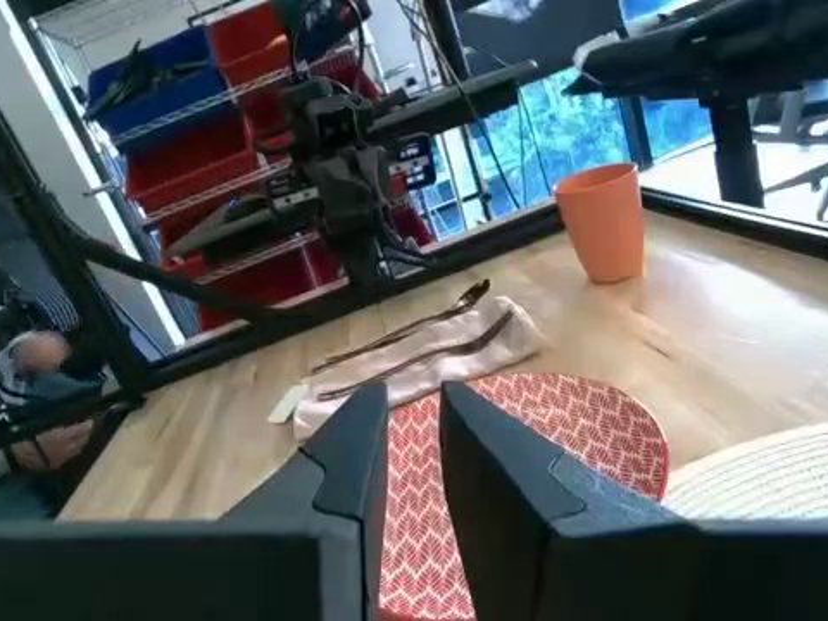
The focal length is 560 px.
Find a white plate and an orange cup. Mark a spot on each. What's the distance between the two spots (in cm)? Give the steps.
White plate: pixel (816, 475), depth ≈ 27.2 cm
Orange cup: pixel (608, 219), depth ≈ 52.2 cm
Gap in the image plane ≈ 16.7 cm
Depth gap = 52.2 − 27.2 = 25.0 cm
Distance = √(gap in the image plane² + depth gap²) = √(16.7² + 25.0²) = 30.1 cm
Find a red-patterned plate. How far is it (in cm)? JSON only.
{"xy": [601, 425], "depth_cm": 35.1}
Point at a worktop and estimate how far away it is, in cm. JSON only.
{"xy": [782, 294], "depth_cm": 42.0}
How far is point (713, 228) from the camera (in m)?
0.575
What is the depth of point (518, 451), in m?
0.075
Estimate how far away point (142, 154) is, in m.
2.206
